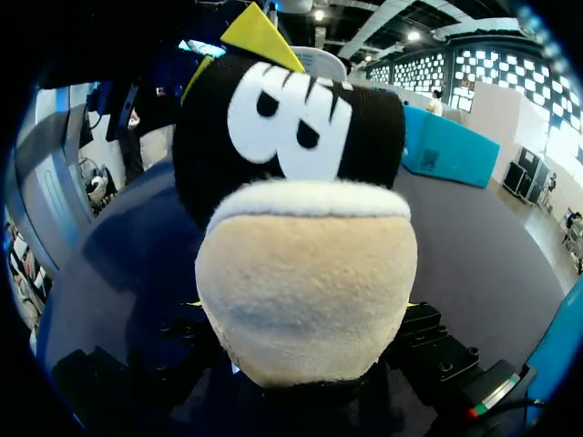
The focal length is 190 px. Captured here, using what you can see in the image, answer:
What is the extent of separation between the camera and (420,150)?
1.060 ft

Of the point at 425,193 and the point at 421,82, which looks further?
the point at 421,82

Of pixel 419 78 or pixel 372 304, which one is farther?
pixel 419 78

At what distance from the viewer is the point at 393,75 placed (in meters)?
4.348

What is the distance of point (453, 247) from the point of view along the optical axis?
0.619 feet

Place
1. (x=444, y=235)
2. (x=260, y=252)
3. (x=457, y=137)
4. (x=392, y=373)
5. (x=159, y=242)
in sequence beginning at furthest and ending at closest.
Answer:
1. (x=457, y=137)
2. (x=444, y=235)
3. (x=159, y=242)
4. (x=392, y=373)
5. (x=260, y=252)

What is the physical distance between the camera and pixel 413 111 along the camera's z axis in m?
0.312

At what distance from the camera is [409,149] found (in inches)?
13.93

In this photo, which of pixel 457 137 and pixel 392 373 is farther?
pixel 457 137

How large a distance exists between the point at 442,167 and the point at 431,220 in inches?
8.30

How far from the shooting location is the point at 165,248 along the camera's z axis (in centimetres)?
17.3

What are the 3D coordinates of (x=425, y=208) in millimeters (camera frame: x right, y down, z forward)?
(188, -25, 254)

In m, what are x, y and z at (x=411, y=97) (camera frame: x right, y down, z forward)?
(3.372, -3.976, 4.381)

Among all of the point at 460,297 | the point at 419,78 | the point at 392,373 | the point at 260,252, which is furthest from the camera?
the point at 419,78

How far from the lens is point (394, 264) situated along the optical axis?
0.162 ft

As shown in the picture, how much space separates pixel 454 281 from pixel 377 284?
0.578 ft

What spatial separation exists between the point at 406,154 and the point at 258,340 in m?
0.444

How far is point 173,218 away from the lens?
0.703 ft

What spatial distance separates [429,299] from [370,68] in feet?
22.864

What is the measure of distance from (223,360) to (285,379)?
80 mm

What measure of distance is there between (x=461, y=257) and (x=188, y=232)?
330 millimetres

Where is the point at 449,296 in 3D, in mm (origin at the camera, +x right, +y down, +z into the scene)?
(141, 70, 137)

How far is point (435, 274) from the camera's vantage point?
0.158 m
